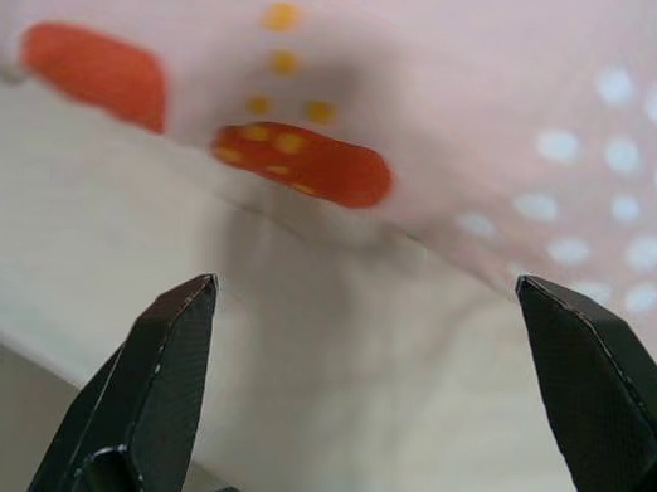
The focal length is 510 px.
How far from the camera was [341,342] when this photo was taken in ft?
0.822

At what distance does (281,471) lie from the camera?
24.5 cm

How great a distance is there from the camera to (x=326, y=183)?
0.581 feet

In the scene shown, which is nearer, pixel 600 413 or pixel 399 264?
pixel 600 413

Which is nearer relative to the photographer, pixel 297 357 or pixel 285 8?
pixel 285 8

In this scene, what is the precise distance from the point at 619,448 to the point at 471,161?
0.102 m

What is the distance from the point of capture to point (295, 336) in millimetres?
253

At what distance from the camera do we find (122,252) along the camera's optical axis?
267 millimetres

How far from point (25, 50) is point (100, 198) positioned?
110 millimetres

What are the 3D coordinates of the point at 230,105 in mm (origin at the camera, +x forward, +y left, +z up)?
(165, 32, 46)

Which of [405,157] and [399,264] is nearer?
[405,157]

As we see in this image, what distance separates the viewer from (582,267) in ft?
0.651

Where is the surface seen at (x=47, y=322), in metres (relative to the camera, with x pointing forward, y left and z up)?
(0.265, 0.146, -0.040)

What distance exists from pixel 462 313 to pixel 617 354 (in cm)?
16.7

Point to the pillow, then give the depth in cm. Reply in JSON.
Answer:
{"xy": [452, 79], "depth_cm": 14.8}

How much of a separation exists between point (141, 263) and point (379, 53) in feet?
0.582

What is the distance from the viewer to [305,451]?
245 millimetres

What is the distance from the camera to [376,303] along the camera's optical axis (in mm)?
251
